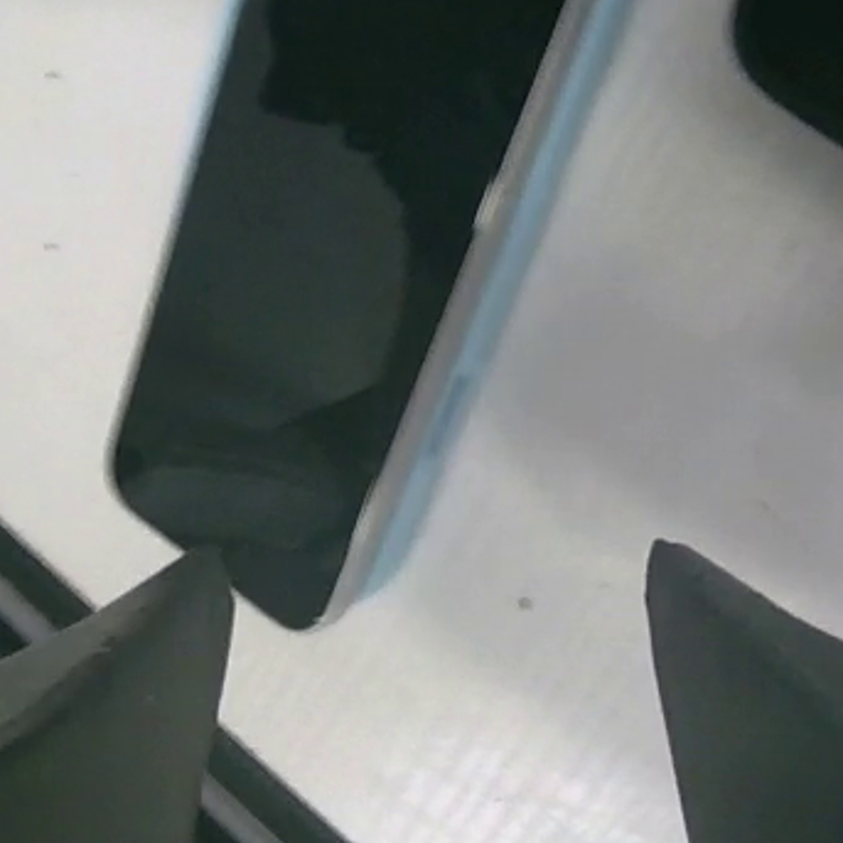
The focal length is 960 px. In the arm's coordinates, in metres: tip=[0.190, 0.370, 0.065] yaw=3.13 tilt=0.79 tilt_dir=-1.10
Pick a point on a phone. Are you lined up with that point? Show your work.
Phone: pixel (431, 3)
Going straight down, the gripper lands at: (549, 474)
Gap right in the picture ≈ -0.018 m
Gap up in the picture ≈ 0.090 m
Picture right, in the arm's axes = (cos(yaw), sin(yaw)) = (cos(3.13), sin(3.13)) = (-1.000, 0.012)
Picture up, in the arm's axes = (-sin(yaw), cos(yaw)) = (-0.012, -1.000)
Move = gap right · picture right + gap up · picture up = -0.018 · (-1.000, 0.012) + 0.090 · (-0.012, -1.000) = (0.017, -0.090) m
Target = tip + move = (0.190, 0.370) + (0.017, -0.090) = (0.207, 0.280) m
Length of the move = √(0.017² + (-0.090)²) = 0.092 m
Lined up (within 0.02 m)? 0.092 ≥ 0.02, so no
